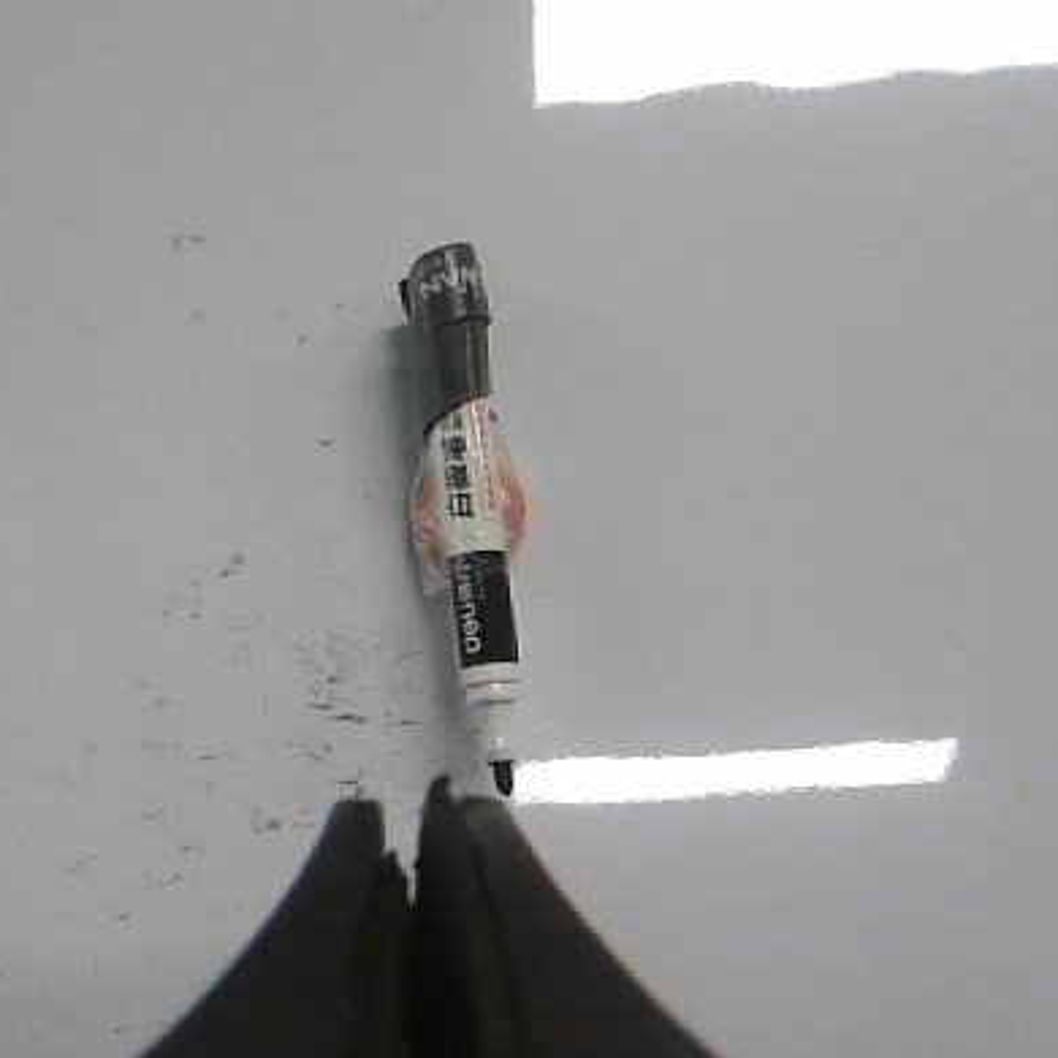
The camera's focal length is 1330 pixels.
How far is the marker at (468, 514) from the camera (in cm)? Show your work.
Physical size ≈ 12.4 cm
Endpoints: (454, 245), (481, 743)
Size in pixels = √((481 - 454)² + (743 - 245)²) = 499 px
Distance from the camera = focal length × physical size / size in pixels = 1330 × 12.4 / 499 = 33.1 cm
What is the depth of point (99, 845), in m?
0.332
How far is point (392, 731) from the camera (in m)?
0.337
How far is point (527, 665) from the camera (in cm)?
34.1
